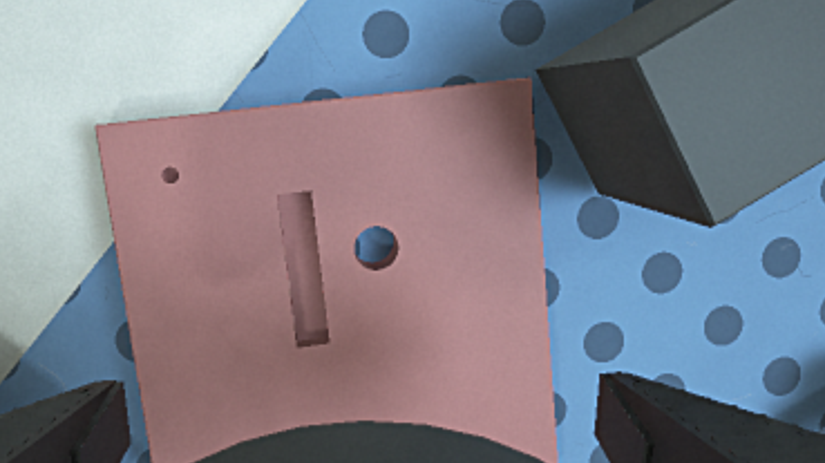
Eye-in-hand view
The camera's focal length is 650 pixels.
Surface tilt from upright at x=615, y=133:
0 deg
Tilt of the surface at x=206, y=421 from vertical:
90 deg
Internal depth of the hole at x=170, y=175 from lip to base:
3 millimeters
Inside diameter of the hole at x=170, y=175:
4 millimeters
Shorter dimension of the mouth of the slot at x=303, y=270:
9 millimeters
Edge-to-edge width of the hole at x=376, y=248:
11 millimeters
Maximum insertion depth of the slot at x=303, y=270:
5 millimeters
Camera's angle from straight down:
15 deg
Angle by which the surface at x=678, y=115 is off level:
1 deg
